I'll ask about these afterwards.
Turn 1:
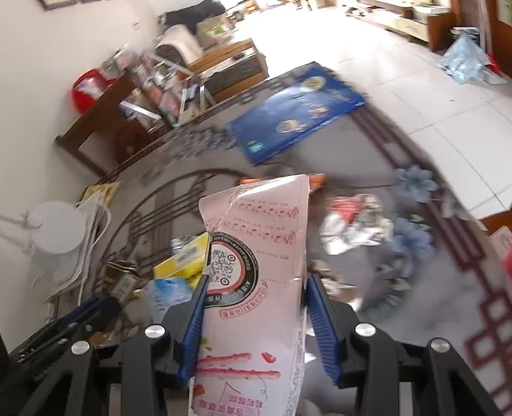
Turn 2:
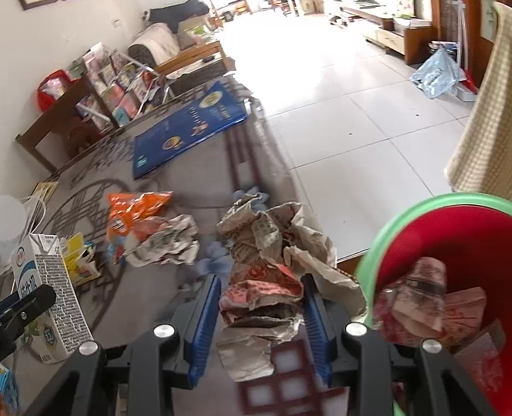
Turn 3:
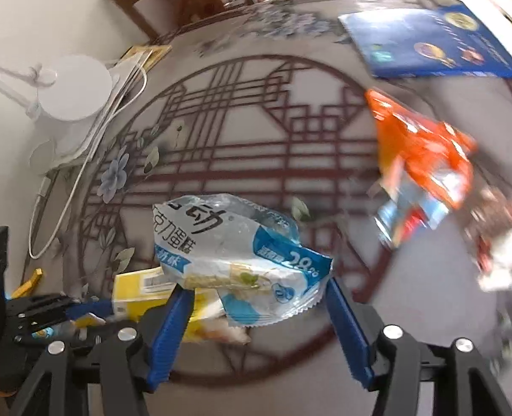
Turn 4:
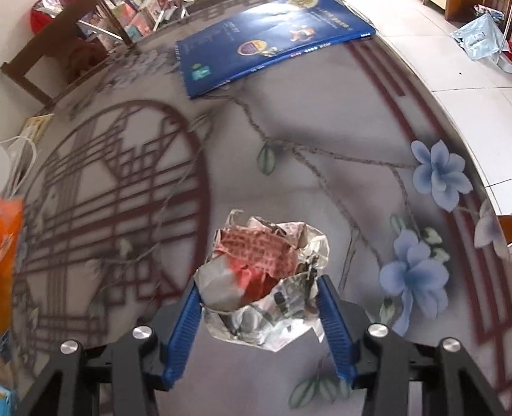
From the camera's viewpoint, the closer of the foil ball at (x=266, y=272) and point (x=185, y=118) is the foil ball at (x=266, y=272).
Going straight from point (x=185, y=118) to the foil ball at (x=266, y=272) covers 22.7 cm.
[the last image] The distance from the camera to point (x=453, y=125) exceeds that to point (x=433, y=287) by 4.2 cm.
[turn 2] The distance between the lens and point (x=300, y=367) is 20.4 cm.
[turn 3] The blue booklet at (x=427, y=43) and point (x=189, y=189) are 36.4 cm apart.
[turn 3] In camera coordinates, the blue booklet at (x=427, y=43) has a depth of 24.0 cm.
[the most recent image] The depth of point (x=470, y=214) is 15.1 cm.
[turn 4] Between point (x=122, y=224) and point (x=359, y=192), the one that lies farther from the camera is point (x=122, y=224).
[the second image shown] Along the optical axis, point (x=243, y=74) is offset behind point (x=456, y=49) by 116.9 cm.
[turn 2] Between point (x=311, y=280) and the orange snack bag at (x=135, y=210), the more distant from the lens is the orange snack bag at (x=135, y=210).
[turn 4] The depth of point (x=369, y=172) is 19.0 cm.
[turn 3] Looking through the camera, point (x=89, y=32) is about 48.6 cm away.
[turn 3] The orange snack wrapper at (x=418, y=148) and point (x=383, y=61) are 17.3 cm apart.
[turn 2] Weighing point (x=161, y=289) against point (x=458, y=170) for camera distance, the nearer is point (x=161, y=289).
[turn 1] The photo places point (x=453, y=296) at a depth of 20.8 cm.
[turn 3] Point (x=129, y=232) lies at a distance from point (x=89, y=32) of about 63.6 cm.
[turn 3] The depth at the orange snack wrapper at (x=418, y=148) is 15.0 cm.
